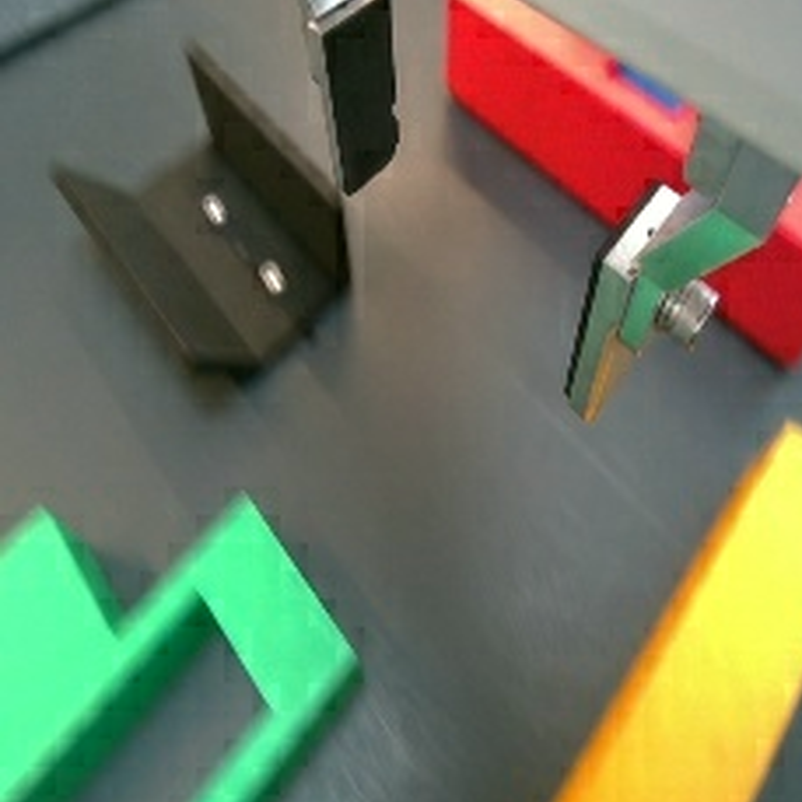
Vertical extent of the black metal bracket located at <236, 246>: 48 mm
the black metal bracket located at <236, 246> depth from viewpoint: 287 mm
